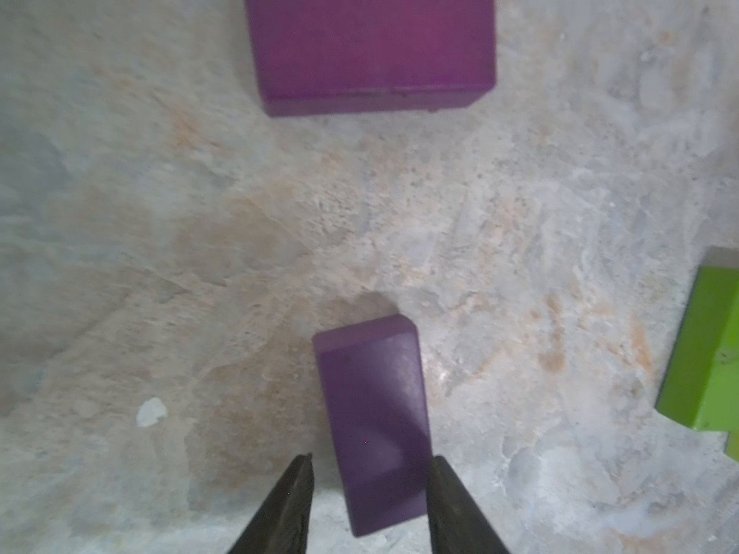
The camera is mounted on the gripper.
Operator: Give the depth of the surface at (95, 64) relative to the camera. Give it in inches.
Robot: The surface at (95, 64) sits about 2.9 inches away.
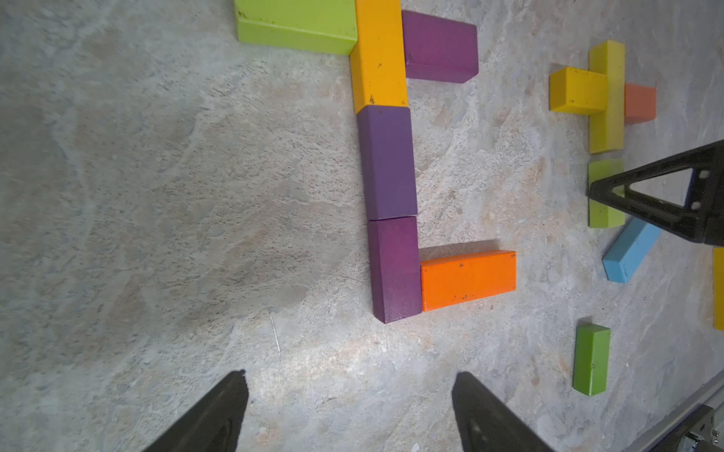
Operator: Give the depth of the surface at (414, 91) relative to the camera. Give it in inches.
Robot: The surface at (414, 91) sits about 6.5 inches away.
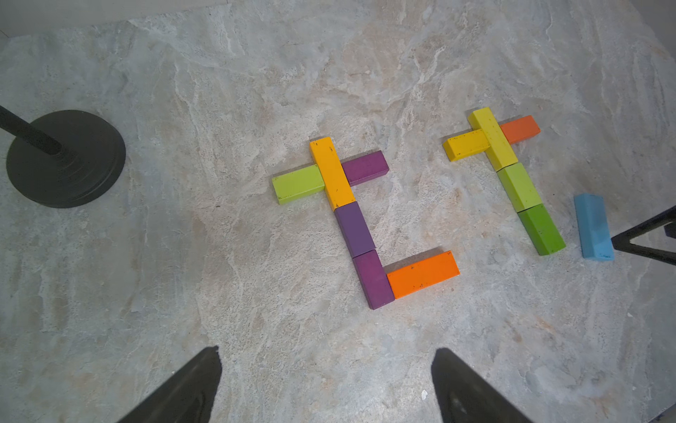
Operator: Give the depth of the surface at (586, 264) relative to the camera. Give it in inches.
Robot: The surface at (586, 264) sits about 12.5 inches away.
